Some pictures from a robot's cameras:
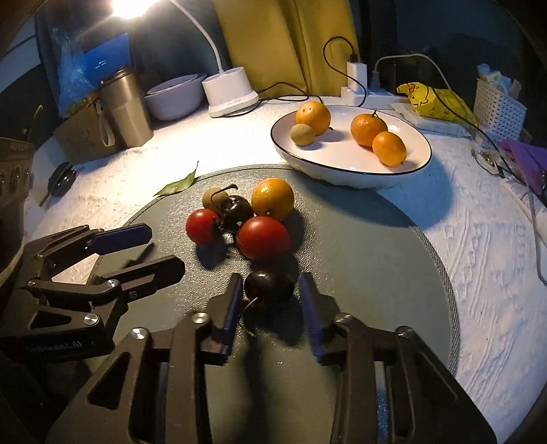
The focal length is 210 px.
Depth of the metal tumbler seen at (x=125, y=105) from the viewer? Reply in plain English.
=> The camera's distance to the metal tumbler seen at (x=125, y=105) comes out to 26.4 centimeters.
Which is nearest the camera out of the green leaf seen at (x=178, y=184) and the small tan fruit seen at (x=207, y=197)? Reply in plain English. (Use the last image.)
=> The nearer to the camera, of the green leaf seen at (x=178, y=184) and the small tan fruit seen at (x=207, y=197), is the small tan fruit.
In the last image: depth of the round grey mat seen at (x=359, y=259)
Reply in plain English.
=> The round grey mat seen at (x=359, y=259) is at a depth of 13.4 centimeters.
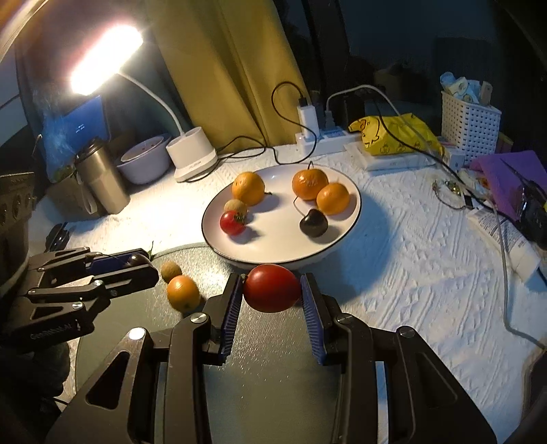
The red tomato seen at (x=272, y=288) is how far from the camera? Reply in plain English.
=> From where the picture was taken, the red tomato seen at (x=272, y=288) is about 11.0 centimeters away.
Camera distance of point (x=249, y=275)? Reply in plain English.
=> The camera's distance to point (x=249, y=275) comes out to 11.8 centimeters.
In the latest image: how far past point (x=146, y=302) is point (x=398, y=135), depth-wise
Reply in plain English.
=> The additional distance from the camera to point (x=398, y=135), beyond point (x=146, y=302), is 4.6 centimeters.
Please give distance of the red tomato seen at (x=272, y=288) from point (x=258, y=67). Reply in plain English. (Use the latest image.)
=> The Euclidean distance from the red tomato seen at (x=272, y=288) to point (x=258, y=67) measures 37.6 centimeters.
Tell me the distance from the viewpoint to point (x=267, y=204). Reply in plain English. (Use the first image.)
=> Point (x=267, y=204) is at a depth of 14.4 centimeters.
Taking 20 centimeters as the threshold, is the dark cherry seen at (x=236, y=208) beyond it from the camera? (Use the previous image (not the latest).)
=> No
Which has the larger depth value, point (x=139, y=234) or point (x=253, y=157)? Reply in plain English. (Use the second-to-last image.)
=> Ranking point (x=139, y=234) and point (x=253, y=157) by depth, the farther comes out as point (x=253, y=157).
